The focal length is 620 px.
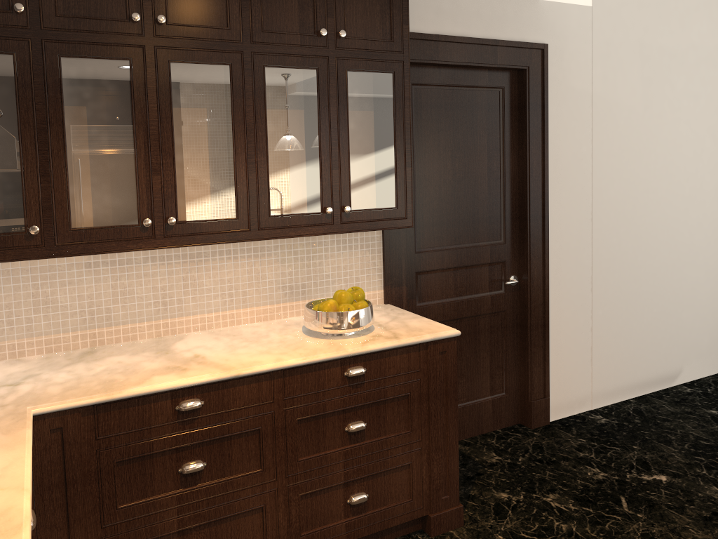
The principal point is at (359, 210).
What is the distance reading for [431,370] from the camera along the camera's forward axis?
8.85ft

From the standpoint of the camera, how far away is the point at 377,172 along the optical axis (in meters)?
2.88

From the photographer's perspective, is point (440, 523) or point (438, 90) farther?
point (438, 90)

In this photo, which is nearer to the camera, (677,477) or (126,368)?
(126,368)

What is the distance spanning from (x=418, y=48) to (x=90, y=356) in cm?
217

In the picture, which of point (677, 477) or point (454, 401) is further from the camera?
point (677, 477)

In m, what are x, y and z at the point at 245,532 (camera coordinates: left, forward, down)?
(0.43, 2.36, 1.22)

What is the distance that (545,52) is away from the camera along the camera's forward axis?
368cm

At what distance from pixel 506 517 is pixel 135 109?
2427 millimetres

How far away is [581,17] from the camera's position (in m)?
3.83

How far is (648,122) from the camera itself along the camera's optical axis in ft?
13.7

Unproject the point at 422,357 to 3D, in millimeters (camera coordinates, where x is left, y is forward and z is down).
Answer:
(-275, 2682, 635)

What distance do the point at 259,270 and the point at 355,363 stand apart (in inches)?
27.9

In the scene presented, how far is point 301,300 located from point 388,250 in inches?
21.1

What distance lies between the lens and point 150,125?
2.40m

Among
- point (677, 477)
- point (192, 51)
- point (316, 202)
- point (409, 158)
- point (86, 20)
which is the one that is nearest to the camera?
point (86, 20)

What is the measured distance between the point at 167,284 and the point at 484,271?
186cm

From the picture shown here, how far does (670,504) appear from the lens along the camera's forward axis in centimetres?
294

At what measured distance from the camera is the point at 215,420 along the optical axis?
7.45 feet

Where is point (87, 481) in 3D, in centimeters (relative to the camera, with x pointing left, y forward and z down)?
(91, 208, 91)

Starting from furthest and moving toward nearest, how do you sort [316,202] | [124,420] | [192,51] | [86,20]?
[316,202] → [192,51] → [86,20] → [124,420]

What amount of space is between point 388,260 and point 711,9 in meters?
3.11

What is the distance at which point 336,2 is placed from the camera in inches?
108
